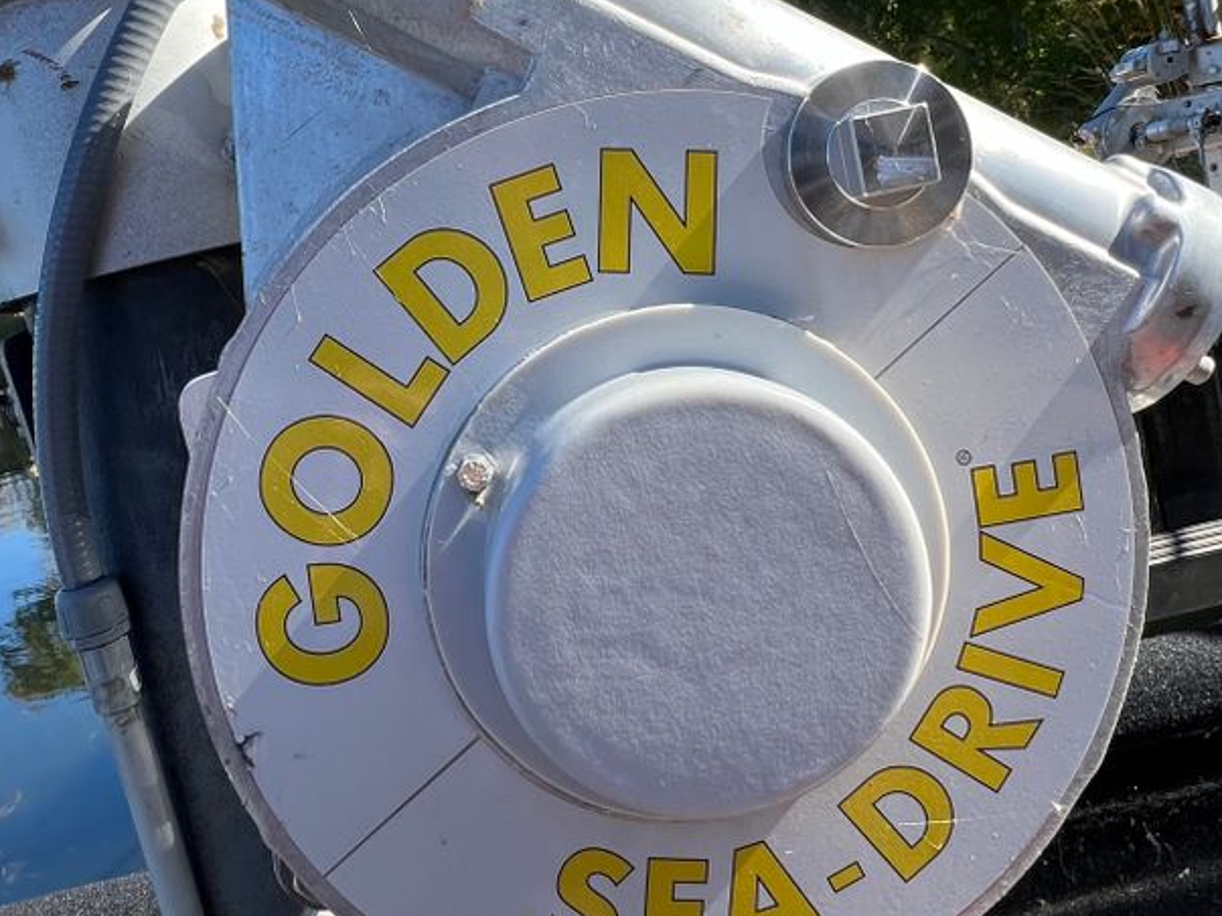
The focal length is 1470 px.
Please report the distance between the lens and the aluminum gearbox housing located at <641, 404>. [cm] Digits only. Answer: 46.1
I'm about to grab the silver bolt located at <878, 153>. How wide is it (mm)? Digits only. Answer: 62
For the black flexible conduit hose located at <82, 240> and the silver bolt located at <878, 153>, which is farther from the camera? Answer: black flexible conduit hose
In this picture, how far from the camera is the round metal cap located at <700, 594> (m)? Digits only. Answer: 0.468
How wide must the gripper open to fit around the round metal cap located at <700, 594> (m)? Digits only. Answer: 0.146
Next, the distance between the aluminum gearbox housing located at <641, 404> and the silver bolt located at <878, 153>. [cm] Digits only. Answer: 11.3
